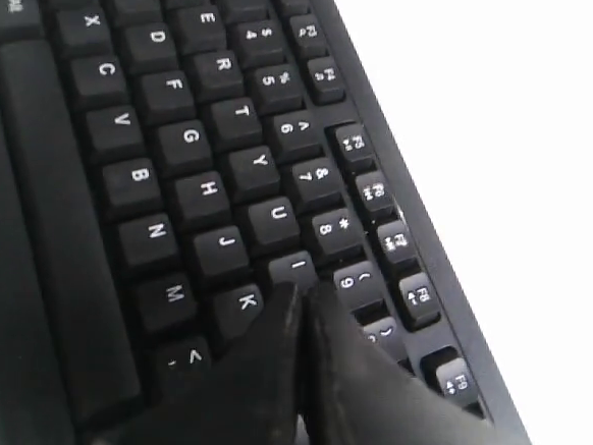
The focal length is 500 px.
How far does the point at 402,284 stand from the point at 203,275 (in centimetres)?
6.5

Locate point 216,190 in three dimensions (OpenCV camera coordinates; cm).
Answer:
(-2.6, -1.0, 16.0)

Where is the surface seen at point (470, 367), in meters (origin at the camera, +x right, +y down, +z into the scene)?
(0.057, 0.047, 0.167)

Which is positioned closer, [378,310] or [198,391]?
[198,391]

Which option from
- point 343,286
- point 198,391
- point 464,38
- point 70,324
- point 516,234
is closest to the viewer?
point 198,391

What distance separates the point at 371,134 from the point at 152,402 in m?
0.115

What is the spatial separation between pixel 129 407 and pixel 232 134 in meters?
0.088

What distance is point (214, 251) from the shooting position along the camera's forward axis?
0.154m

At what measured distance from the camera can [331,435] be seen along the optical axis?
6.2 centimetres

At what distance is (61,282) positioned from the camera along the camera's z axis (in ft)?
0.464

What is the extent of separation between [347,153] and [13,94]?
10.8 centimetres

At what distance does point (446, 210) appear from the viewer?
8.33 inches

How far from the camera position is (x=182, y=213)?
0.509 feet

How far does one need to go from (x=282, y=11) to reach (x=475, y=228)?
0.388 feet

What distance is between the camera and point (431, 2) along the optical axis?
9.72 inches

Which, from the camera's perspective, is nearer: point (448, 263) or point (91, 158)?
point (91, 158)

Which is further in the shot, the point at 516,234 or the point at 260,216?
the point at 516,234

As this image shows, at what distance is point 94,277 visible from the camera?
5.65 inches

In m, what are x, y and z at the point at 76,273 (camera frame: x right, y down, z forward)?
(-0.062, 0.014, 0.143)

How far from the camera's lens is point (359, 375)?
7.6 cm

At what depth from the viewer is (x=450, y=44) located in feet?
0.795

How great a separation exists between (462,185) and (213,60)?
4.61 inches

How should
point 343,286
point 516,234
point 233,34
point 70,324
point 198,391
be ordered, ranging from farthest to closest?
point 516,234 > point 233,34 > point 343,286 > point 70,324 > point 198,391
